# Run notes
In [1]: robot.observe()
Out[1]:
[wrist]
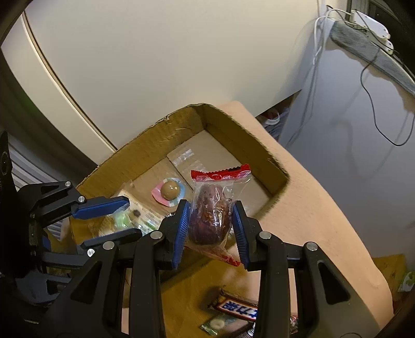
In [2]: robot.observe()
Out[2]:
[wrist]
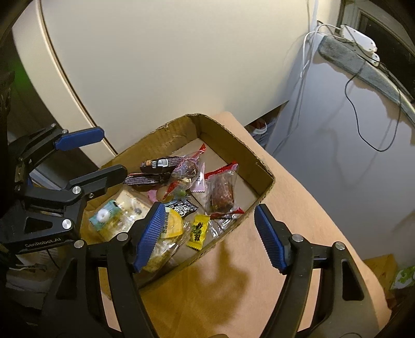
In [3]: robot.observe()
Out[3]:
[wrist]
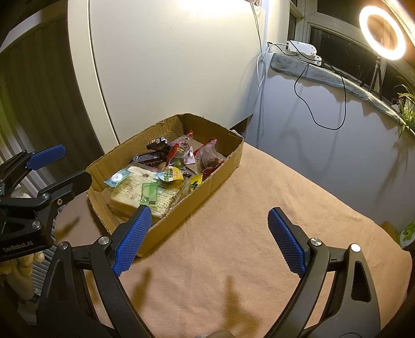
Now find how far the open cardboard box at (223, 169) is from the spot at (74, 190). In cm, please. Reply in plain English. Best guess: 19.8 cm.
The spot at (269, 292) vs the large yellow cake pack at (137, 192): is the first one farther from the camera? No
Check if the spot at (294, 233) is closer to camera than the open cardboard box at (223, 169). Yes
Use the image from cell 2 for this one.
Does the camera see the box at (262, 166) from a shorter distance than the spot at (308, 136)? Yes
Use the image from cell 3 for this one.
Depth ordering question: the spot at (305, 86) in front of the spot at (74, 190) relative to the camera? No
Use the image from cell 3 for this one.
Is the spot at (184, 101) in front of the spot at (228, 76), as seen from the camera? Yes
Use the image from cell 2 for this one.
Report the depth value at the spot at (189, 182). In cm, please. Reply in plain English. That's 20.6 cm.
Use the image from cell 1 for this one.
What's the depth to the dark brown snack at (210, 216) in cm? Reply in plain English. It's roughly 10.1 cm from the lens.
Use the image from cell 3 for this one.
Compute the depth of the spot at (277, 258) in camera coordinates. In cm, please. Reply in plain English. Estimated at 18.7 cm.
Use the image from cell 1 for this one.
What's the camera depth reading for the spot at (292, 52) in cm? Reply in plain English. The camera is 31.1 cm from the spot at (292, 52).
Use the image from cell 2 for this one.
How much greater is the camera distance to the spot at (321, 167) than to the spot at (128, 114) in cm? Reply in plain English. By about 37.2 cm.
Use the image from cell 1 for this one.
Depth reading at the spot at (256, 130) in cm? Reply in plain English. It's 26.2 cm away.
